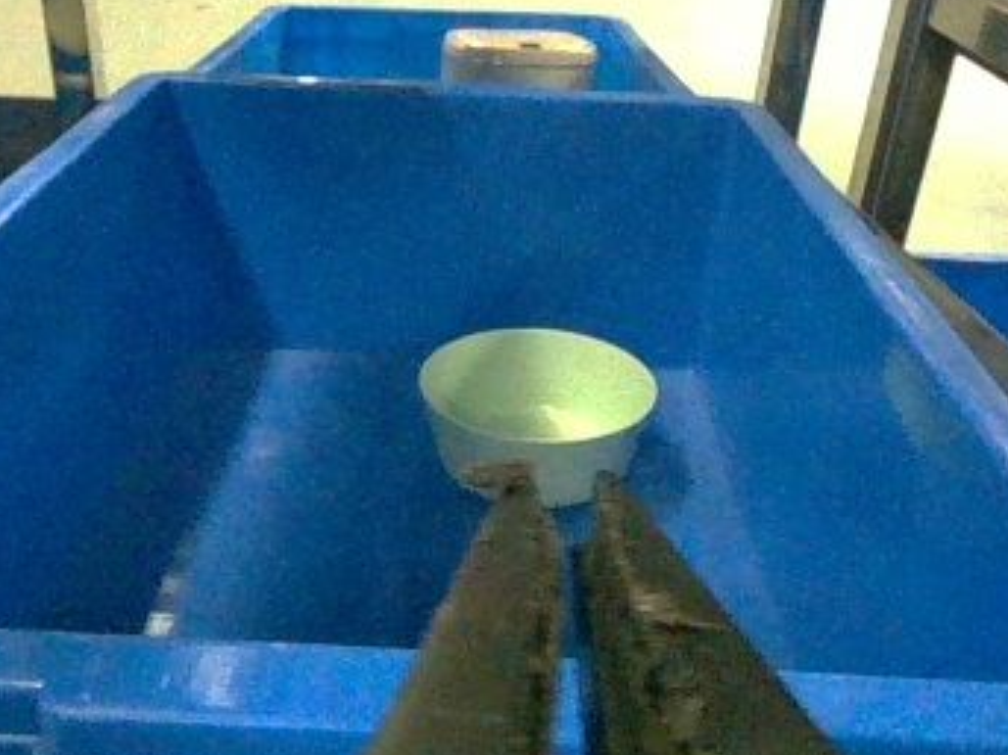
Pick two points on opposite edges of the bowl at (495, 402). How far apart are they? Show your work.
Physical size ≈ 11.4 cm
Edges: (420, 385), (635, 436)
Size in the image = √((635 − 420)² + (436 − 385)²) = 221 px
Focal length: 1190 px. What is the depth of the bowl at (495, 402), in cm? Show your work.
Depth = focal length × physical size ÷ size in the image = 1190 × 11.4 ÷ 221 = 61.4 cm
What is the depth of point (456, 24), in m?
1.08
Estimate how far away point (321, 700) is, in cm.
22.2
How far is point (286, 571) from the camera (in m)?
0.53
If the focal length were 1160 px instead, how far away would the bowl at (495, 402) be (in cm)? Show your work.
Depth = focal length × physical size ÷ size in the image = 1160 × 11.4 ÷ 221 = 59.8 cm
